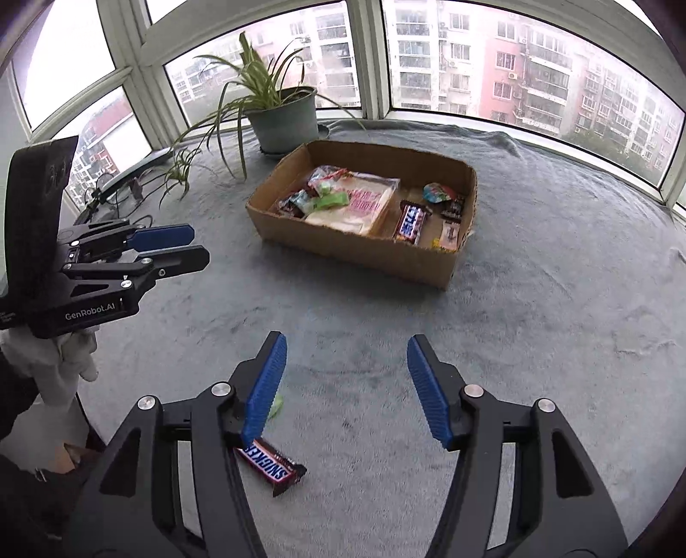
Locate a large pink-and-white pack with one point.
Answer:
[360,206]

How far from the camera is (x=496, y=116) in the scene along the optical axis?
0.447 m

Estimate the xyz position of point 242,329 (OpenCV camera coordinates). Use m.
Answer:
(-0.113, 0.064, 0.275)

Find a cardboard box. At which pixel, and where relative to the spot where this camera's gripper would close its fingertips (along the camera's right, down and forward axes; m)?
[356, 253], offset (0.012, -0.055, 0.148)

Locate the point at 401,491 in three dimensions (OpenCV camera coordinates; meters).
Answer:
(0.048, 0.184, 0.160)

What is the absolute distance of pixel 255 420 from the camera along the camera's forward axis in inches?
2.75

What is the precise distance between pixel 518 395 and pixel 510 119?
56.4cm

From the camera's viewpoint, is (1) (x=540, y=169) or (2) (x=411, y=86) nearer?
(1) (x=540, y=169)

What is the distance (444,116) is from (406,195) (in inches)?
12.09

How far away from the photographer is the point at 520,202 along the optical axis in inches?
13.10

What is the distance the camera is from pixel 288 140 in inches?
17.64

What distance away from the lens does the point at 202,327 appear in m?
0.282

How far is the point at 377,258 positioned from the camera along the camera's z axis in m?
0.268

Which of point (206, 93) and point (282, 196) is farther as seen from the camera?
point (206, 93)

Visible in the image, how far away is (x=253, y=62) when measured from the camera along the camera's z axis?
351mm

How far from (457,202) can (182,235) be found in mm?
320

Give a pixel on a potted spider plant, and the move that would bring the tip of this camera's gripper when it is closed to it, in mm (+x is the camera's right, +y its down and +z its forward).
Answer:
[283, 116], offset (-108, -311, 273)

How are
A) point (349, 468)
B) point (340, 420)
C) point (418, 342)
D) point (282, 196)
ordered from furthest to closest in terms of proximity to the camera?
1. point (282, 196)
2. point (340, 420)
3. point (349, 468)
4. point (418, 342)

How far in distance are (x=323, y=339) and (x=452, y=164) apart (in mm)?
273

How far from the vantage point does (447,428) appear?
6.4cm
